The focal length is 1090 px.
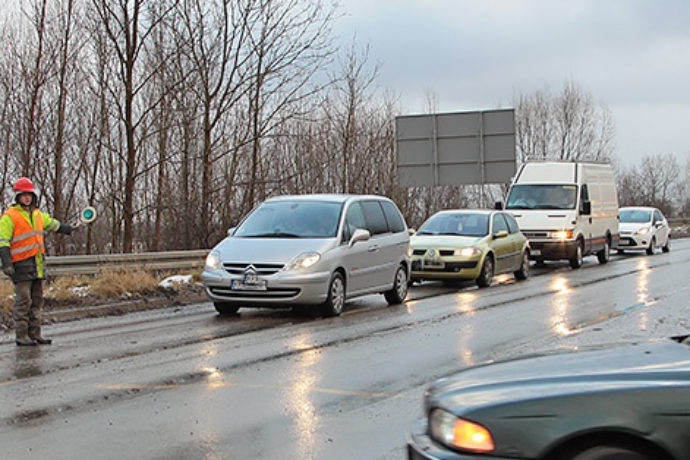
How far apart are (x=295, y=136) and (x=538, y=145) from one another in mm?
40022

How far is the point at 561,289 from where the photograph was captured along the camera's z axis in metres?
21.4

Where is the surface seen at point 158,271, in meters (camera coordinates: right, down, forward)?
(-3.75, 0.84, 22.10)

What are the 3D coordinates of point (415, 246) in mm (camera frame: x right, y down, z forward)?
(1468, 352, 22684)

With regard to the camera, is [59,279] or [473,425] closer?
[473,425]

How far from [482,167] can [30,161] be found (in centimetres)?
1341

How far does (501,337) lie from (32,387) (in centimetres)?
593

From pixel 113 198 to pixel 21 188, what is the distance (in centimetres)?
1827

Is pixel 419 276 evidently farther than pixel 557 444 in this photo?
Yes

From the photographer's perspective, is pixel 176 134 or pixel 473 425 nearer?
pixel 473 425

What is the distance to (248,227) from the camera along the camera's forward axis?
17051mm

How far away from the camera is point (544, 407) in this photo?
4669 mm

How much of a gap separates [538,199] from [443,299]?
974cm

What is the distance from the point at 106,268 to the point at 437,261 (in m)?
6.60

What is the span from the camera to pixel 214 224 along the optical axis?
2972cm

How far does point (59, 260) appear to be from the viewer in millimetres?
20556

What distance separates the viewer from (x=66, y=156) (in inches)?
1310

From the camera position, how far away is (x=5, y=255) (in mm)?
13350

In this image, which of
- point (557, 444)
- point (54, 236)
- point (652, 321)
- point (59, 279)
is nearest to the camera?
point (557, 444)

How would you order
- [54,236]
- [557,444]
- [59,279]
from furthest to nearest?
[54,236] > [59,279] > [557,444]

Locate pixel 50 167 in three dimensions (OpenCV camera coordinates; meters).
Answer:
(-8.75, -1.85, 32.70)

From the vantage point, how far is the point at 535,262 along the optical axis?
30.3 meters

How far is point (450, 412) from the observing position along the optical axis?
16.1 feet
